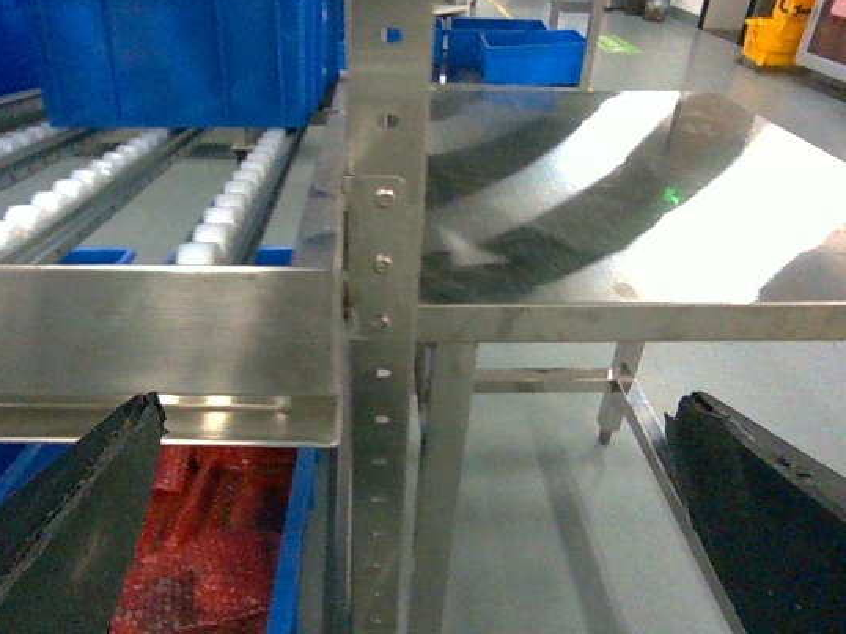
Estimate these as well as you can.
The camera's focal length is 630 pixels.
the rack post at (381, 239) offset from the fingertips along pointing direction = 29.0 cm.
